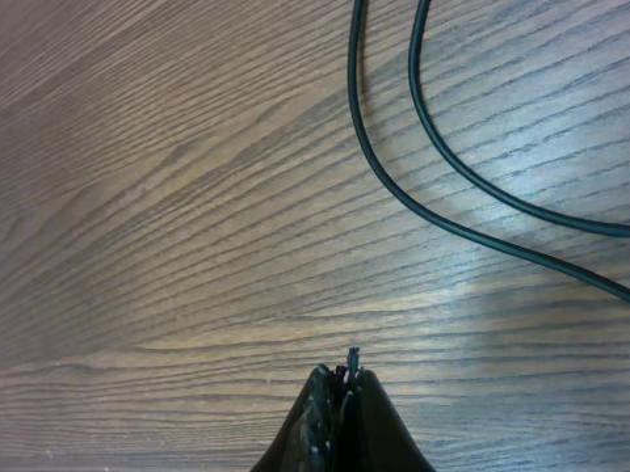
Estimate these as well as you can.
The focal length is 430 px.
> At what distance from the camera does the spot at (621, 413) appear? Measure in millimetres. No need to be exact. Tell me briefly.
Approximately 167 millimetres.
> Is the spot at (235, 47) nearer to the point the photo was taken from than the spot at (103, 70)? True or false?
True
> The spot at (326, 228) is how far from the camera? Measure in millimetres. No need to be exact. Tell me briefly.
Roughly 231 millimetres.
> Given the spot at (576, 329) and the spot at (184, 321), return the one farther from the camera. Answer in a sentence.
The spot at (184, 321) sits farther back.
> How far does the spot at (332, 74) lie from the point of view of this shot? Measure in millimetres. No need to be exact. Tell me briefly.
227 millimetres.
